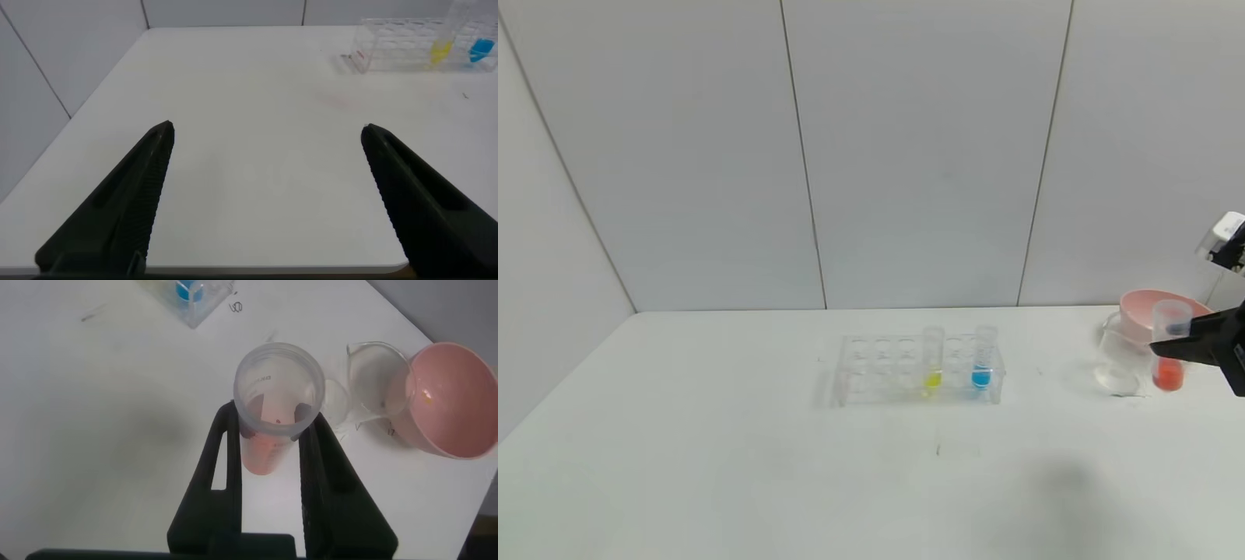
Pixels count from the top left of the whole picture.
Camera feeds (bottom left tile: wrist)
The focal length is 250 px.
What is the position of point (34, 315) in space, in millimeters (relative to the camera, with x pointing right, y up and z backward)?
(-246, 125, -290)

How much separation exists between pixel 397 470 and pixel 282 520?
0.184 meters

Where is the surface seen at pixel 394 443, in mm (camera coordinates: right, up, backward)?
(214, -30, -364)

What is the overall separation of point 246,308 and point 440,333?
0.308 meters

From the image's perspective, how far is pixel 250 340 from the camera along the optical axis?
1.120 feet

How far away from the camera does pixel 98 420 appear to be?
0.287 meters

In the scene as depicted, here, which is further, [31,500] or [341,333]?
[341,333]

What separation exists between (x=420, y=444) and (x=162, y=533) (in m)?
0.326

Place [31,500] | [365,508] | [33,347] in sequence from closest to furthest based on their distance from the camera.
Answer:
[365,508]
[31,500]
[33,347]

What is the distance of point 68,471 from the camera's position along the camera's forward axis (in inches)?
10.71

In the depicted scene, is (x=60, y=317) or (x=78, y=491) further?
(x=60, y=317)

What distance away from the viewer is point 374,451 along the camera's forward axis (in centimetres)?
35.4

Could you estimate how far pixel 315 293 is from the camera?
1.234 feet

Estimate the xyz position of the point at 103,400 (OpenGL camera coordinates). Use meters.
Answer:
(-0.167, 0.026, -0.291)

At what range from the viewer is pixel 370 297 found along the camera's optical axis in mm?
397

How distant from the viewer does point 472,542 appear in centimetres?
82.8

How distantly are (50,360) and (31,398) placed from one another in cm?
4.8

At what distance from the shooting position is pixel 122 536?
10.78 inches

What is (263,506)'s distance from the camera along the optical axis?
0.310 metres

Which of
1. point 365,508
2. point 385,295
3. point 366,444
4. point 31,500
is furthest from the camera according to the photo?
point 385,295

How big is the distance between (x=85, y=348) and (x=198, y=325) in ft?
0.446

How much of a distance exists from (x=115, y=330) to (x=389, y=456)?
0.400 meters

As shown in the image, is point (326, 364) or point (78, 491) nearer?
point (78, 491)
